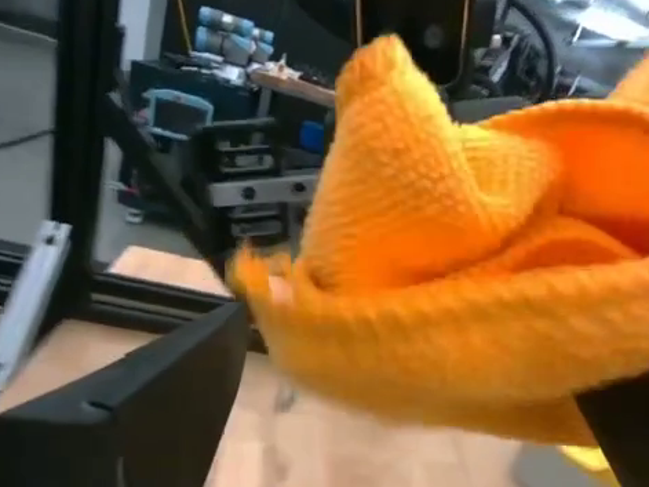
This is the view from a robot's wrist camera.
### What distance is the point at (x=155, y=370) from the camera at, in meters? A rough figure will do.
Around 0.07 m

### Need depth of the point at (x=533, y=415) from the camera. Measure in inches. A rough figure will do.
Around 3 in

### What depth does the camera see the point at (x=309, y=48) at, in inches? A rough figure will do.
Around 95 in

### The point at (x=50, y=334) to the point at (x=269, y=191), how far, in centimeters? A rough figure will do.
Around 38 cm

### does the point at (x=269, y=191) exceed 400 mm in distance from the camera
No

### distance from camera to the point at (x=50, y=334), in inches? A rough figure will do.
Around 18 in

